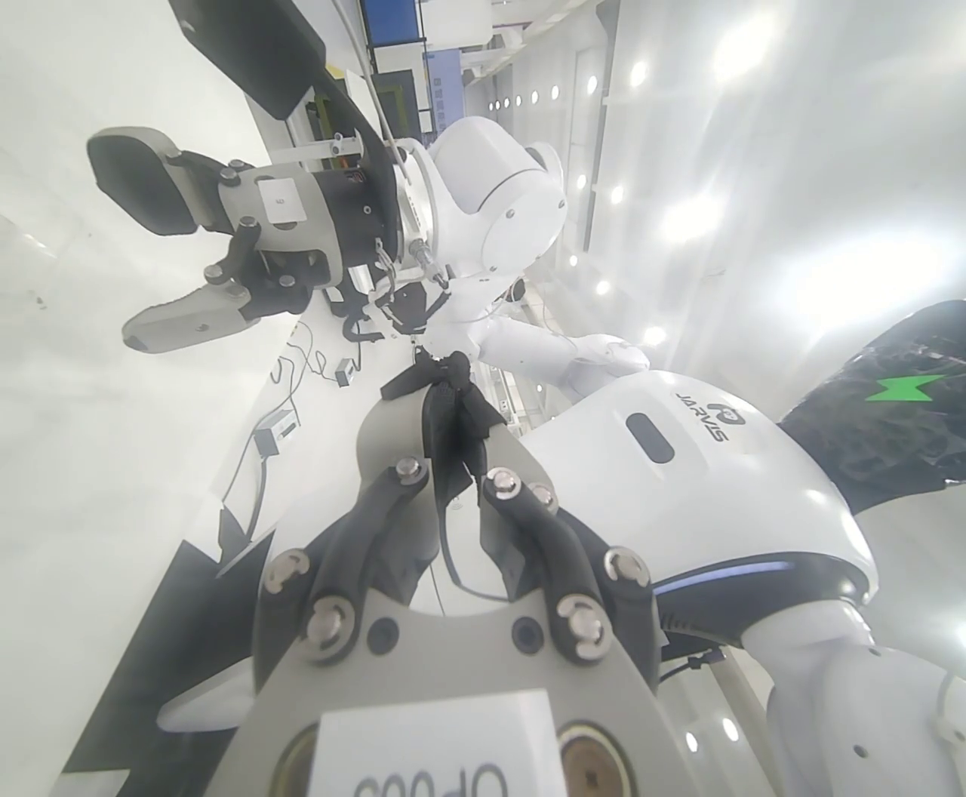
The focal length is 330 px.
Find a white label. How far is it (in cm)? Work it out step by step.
Pixel: (491, 746)
Opposite edges: (318, 743), (557, 743)
Apparent size = 557 - 318 = 239 px
Actual size ≈ 3.3 cm
Depth = focal length × actual size / apparent size = 330 × 3.3 / 239 = 4.6 cm
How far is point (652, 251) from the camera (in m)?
4.651
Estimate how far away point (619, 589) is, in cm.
6.9
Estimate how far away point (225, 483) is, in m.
1.309
